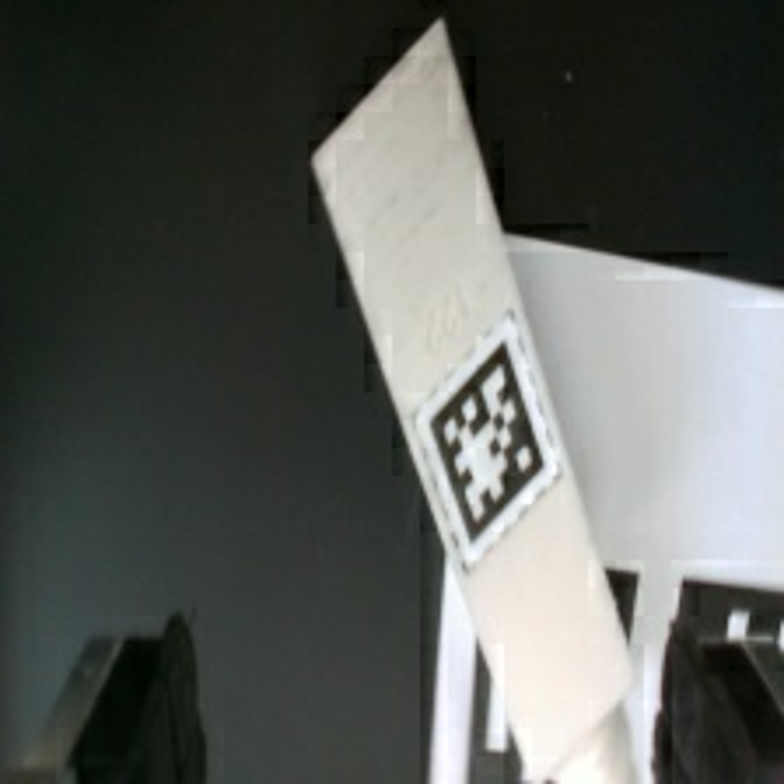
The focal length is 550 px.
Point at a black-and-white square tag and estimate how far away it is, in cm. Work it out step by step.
Location: (488, 446)
Opposite edges: (427, 458), (544, 424)
Size in pixels = sqrt((544 - 427)**2 + (458 - 424)**2) = 122 px
Physical size ~ 2.7 cm
Depth = focal length * physical size / size in pixels = 550 * 2.7 / 122 = 12.2 cm
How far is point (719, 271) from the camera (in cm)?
15.7
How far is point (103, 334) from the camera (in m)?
0.142
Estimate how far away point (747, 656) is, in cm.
7.3
